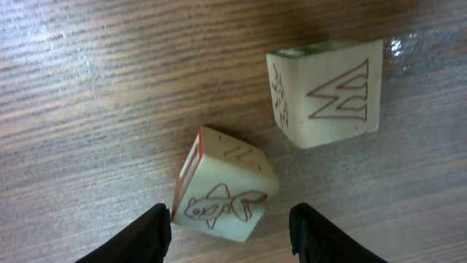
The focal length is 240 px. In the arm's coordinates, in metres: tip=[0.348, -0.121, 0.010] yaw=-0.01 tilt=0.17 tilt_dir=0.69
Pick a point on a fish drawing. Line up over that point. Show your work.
Fish drawing: at (205, 209)
Spot straight below the gripper: (231, 216)
Gap right in the image ~ -0.011 m
Gap up in the image ~ 0.010 m
Image right, in the arm's axes = (cos(yaw), sin(yaw)) = (cos(-0.01), sin(-0.01)) = (1.000, -0.010)
Image up, in the arm's axes = (-sin(yaw), cos(yaw)) = (0.010, 1.000)
Move = gap right * image right + gap up * image up = -0.011 * (1.000, -0.010) + 0.010 * (0.010, 1.000) = (-0.011, 0.010) m
New position = tip + move = (0.348, -0.121) + (-0.011, 0.010) = (0.337, -0.111) m
Length of the move = sqrt((-0.011)**2 + 0.010**2) = 0.015 m
Lined up already (within 0.02 m)? 0.015 < 0.02, so yes
